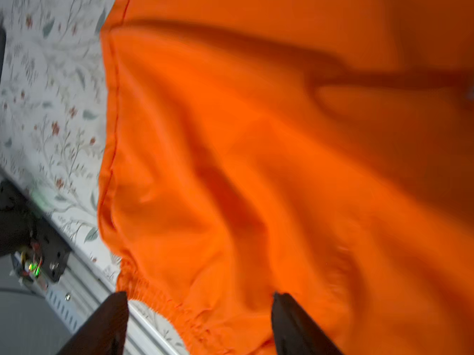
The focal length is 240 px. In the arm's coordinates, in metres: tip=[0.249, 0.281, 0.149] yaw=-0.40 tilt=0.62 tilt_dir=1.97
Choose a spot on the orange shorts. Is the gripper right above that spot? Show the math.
Orange shorts: at (313, 164)
Spot straight below the gripper: (268, 228)
Gap right in the picture ~ 0.034 m
Gap up in the picture ~ 0.051 m
Picture right, in the arm's axes = (cos(yaw), sin(yaw)) = (cos(-0.40), sin(-0.40)) = (0.921, -0.389)
Picture up, in the arm's axes = (-sin(yaw), cos(yaw)) = (0.389, 0.921)
Move = gap right * picture right + gap up * picture up = 0.034 * (0.921, -0.389) + 0.051 * (0.389, 0.921) = (0.051, 0.034) m
New position = tip + move = (0.249, 0.281) + (0.051, 0.034) = (0.300, 0.315) m
Length of the move = sqrt(0.051**2 + 0.034**2) = 0.061 m
Lined up (within 0.02 m)? 0.061 >= 0.02, so no
